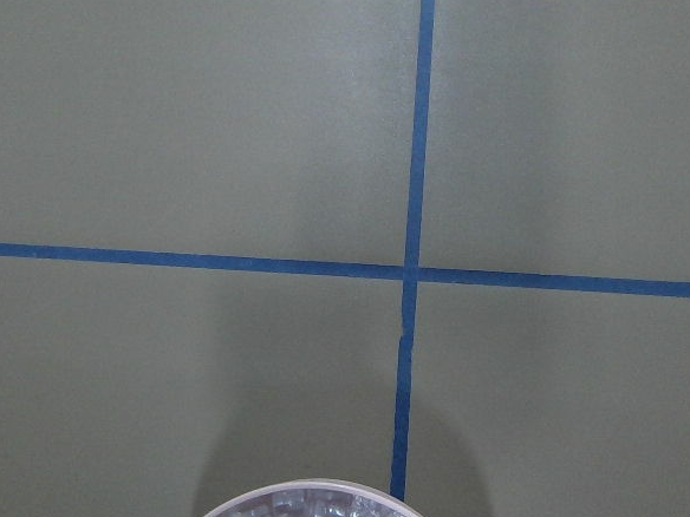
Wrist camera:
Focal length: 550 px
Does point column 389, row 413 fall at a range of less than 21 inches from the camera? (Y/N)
Y

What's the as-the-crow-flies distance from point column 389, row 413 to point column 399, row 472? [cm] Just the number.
3.9

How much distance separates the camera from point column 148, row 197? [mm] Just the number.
415

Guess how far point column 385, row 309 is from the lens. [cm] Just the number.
38.5

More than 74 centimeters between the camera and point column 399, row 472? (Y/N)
N

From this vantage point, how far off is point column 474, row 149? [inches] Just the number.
15.5

